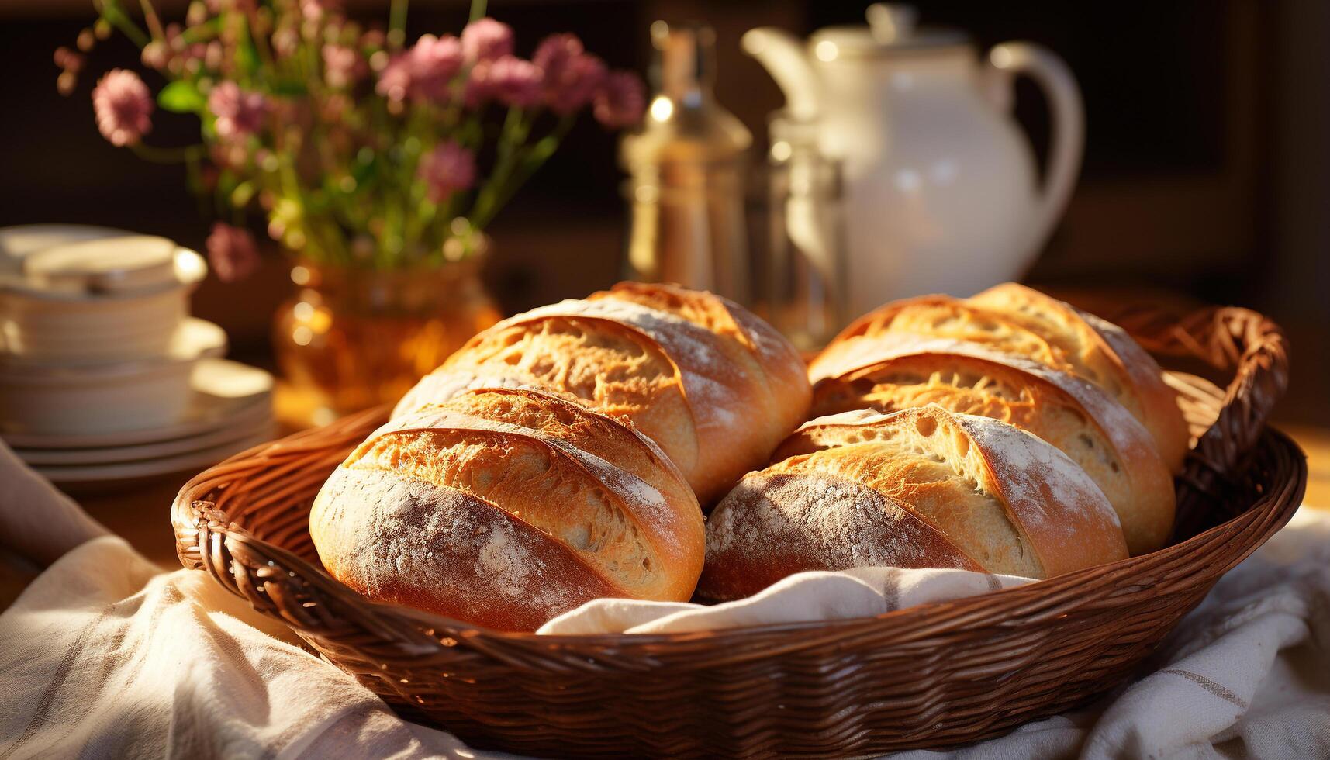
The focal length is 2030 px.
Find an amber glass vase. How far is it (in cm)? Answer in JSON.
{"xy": [374, 330], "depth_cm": 112.7}
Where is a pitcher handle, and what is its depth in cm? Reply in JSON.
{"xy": [1060, 115], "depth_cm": 125.1}
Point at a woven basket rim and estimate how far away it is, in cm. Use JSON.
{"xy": [772, 627], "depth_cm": 75.0}
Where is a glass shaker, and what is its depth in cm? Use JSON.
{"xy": [686, 173], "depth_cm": 118.3}
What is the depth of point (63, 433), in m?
1.050
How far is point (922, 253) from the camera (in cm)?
122.1
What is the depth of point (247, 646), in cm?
83.0
